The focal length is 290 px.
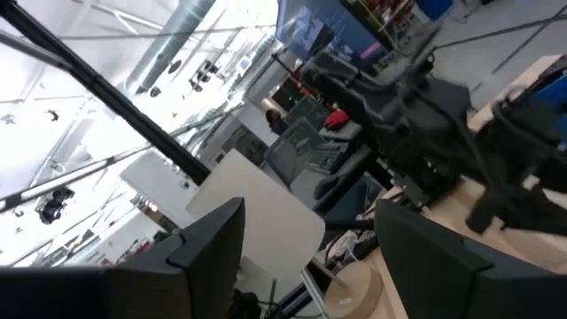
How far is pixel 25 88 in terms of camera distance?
2.786 metres

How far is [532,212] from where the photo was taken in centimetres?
28.6

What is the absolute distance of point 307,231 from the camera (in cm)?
56.0

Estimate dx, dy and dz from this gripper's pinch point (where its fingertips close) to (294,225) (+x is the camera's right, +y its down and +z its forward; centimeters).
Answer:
(1.0, 10.5, 44.4)

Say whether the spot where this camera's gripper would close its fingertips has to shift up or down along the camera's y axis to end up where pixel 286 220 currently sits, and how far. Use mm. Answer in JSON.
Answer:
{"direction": "down", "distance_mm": 94}

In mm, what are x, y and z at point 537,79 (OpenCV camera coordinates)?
(571, -185, 643)

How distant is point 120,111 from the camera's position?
654mm

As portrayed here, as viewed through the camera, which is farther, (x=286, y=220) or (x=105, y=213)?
(x=105, y=213)

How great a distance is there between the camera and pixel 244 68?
5119 mm

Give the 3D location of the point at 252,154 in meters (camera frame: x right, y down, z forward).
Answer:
(-0.569, -0.120, 5.196)

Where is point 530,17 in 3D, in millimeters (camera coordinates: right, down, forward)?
(2492, -1456, 2889)

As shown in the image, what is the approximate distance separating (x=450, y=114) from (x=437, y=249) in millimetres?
272

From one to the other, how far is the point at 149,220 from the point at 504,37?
540.4 centimetres

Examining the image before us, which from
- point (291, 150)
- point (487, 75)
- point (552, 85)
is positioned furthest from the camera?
point (487, 75)

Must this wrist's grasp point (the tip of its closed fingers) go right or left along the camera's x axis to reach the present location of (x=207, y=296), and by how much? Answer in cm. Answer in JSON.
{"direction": "left", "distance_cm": 2.9}

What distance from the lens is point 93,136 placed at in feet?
12.971

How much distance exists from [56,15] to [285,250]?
3.149 metres

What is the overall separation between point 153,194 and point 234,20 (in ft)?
9.788

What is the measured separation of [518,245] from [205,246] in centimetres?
53.5

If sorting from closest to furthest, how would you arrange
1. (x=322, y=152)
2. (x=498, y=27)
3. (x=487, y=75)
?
(x=322, y=152) → (x=487, y=75) → (x=498, y=27)

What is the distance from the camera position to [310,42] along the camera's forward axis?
4.106 feet

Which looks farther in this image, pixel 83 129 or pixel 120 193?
pixel 120 193

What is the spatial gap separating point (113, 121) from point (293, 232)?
424.1 centimetres

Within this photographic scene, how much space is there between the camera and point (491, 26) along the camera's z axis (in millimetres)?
3509

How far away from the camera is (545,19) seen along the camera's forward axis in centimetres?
264.4

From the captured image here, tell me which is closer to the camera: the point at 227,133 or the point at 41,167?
the point at 41,167

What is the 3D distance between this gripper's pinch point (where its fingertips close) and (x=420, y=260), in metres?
0.042
